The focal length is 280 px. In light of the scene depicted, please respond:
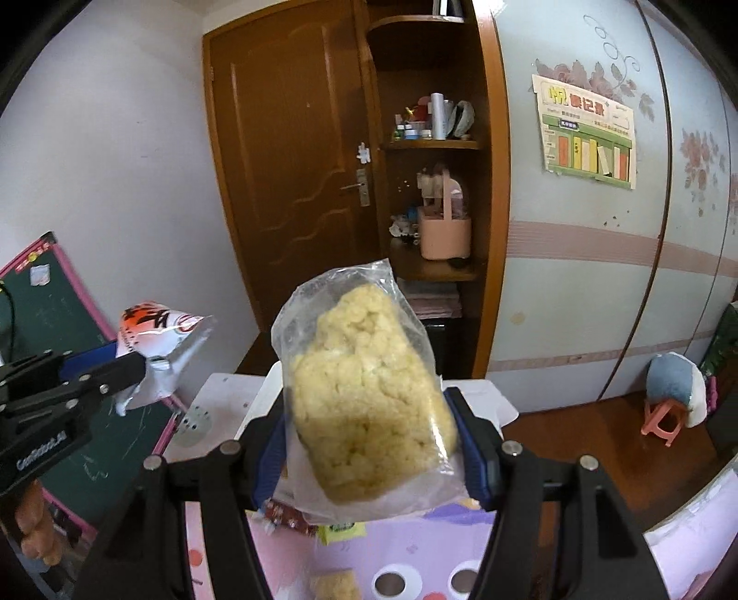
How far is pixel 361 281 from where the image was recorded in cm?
12.3

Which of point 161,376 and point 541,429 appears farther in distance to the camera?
point 541,429

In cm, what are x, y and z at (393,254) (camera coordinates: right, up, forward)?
(9.1, 24.9, 107.8)

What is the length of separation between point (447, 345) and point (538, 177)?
32.28 inches

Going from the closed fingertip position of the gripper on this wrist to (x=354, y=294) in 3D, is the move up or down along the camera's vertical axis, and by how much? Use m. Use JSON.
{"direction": "up", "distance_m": 0.047}

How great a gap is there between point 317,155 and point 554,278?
1.184 meters

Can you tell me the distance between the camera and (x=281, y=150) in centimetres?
120.7

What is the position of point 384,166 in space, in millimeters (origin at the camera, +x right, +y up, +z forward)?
(72, 722, 1205)

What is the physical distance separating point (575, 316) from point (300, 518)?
3.472 feet

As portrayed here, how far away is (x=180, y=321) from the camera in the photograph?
0.484ft

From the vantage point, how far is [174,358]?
0.144 meters

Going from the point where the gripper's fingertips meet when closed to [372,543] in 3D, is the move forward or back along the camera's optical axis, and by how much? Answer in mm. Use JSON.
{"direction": "forward", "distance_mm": 177}

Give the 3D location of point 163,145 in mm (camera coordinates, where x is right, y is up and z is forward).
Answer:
(-914, 766, 822)

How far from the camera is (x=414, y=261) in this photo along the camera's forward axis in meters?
0.989

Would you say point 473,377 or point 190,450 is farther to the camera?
point 473,377

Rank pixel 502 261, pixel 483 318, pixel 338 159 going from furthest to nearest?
pixel 338 159, pixel 483 318, pixel 502 261

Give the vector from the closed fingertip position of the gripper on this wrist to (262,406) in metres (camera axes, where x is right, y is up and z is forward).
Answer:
(-0.192, -0.122, 0.332)

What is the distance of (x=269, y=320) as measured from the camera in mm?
1810

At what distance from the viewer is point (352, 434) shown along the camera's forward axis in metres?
0.088

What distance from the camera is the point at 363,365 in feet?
0.330

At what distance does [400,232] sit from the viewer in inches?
47.40

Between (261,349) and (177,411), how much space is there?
3.527ft

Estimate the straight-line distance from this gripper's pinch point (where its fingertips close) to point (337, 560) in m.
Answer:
0.343

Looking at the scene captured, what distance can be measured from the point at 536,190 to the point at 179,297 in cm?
143.7

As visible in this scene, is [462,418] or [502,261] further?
[502,261]

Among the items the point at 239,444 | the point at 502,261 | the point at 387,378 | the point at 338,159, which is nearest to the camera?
the point at 239,444

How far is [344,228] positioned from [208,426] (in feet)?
3.849
